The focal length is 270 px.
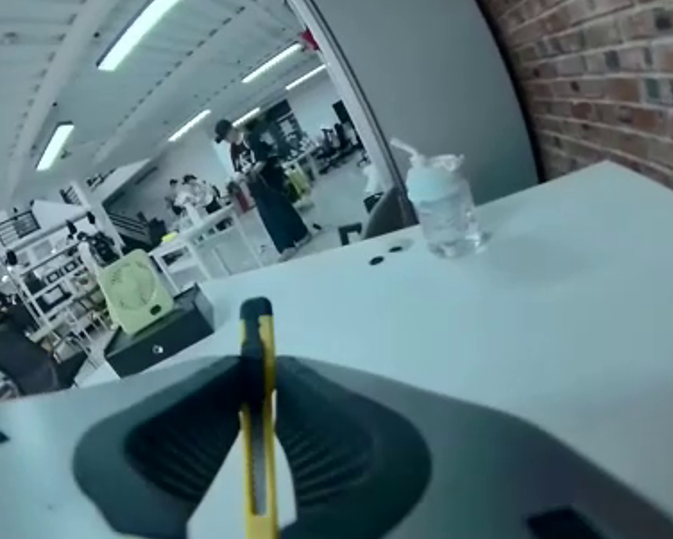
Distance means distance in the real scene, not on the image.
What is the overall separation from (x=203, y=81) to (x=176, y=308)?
14.622ft

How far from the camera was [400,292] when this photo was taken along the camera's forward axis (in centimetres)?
43.3

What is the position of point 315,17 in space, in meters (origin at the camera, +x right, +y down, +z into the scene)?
(-0.016, -0.838, 0.683)

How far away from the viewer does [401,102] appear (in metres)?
0.823

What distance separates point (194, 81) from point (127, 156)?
1.665 meters

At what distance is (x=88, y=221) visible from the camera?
3098mm

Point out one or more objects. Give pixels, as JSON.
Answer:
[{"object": "yellow utility knife", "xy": [256, 441]}]

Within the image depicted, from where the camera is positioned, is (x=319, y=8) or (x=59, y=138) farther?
(x=59, y=138)

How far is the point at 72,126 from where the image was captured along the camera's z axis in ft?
5.722

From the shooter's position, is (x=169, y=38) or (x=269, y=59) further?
(x=269, y=59)

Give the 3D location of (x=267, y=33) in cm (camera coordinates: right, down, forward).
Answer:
(-84.3, -356.0, 306.1)

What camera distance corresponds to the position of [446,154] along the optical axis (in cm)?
89.8

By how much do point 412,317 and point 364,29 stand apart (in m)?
0.895

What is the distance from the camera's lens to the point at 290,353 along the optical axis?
40.4 centimetres

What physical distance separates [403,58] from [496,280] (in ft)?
2.577

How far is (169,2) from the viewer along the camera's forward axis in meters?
1.137

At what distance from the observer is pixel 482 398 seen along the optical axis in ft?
0.812

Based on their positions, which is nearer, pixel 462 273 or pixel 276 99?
pixel 462 273
